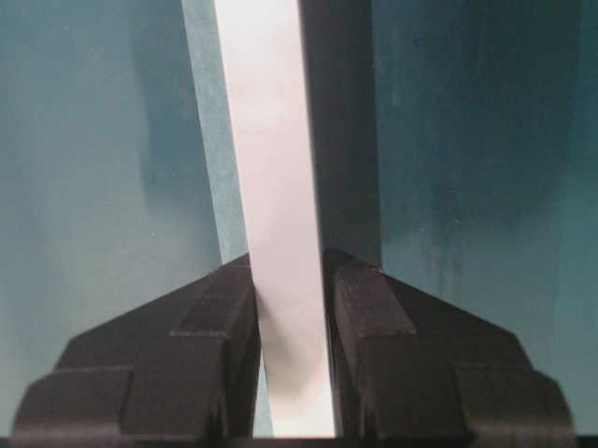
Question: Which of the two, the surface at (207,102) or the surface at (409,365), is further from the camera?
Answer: the surface at (207,102)

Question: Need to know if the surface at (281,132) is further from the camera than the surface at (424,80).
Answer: no

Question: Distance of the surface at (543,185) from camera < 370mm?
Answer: yes

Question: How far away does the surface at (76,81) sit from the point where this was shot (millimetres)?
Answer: ~154mm

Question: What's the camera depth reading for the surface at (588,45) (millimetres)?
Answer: ~144mm

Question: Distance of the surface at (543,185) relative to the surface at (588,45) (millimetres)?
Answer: ~36mm

